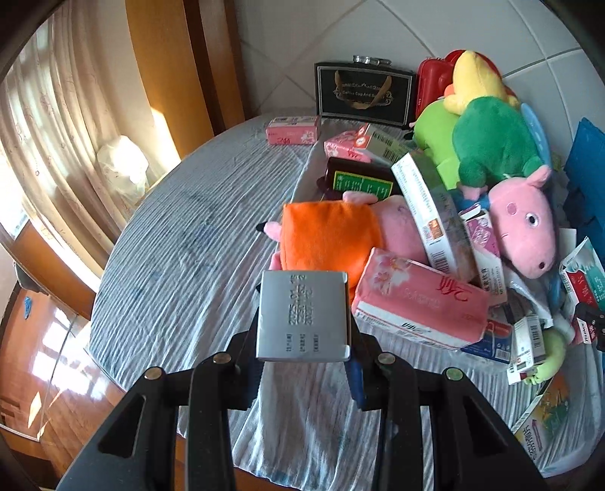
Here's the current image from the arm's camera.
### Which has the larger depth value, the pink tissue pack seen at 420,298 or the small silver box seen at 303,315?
pink tissue pack

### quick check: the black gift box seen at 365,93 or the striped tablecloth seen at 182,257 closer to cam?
striped tablecloth

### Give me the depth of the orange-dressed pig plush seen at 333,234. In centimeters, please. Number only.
21.5

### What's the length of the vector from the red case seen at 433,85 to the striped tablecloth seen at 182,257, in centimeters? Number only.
64.7

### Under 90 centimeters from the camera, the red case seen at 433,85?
yes

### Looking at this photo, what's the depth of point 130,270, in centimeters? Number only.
30.6

